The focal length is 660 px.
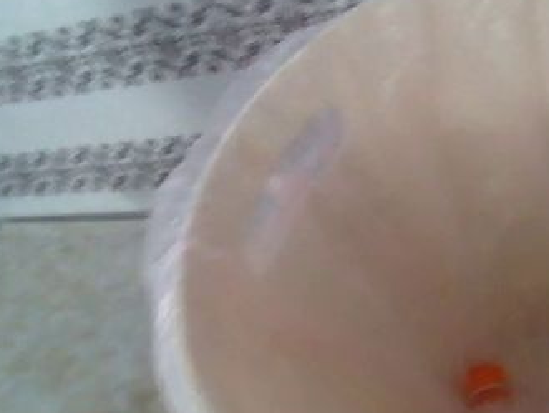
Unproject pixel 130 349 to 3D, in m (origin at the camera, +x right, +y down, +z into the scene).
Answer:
(-0.137, 0.138, 0.642)

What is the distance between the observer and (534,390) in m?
0.41

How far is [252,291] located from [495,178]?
0.553ft

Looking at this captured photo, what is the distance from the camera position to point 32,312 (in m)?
0.74

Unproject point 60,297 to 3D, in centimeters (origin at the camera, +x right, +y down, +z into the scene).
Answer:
(-23.1, 10.1, 74.1)

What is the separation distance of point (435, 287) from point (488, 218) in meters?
0.05

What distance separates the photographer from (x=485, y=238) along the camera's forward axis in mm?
365

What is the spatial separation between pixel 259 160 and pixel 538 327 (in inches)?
9.92

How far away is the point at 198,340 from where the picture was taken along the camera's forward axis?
0.21 m

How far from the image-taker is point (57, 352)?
0.69 m

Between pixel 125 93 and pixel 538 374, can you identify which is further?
pixel 125 93

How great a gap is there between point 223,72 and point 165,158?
153mm

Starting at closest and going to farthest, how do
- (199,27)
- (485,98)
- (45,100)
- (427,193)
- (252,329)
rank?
(252,329), (485,98), (427,193), (199,27), (45,100)

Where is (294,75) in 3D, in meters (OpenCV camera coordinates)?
(0.009, -0.055, 0.282)

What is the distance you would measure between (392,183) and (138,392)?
1.231 ft

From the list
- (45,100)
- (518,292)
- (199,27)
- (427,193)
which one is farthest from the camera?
(45,100)

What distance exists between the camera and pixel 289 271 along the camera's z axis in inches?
11.16

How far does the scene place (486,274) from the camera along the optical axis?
14.82 inches

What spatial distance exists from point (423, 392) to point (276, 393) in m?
0.18

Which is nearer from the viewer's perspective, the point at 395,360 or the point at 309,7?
the point at 395,360

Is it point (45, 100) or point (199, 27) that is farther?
point (45, 100)

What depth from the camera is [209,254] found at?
9.37 inches

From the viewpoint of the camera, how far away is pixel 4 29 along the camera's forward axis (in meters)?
0.61
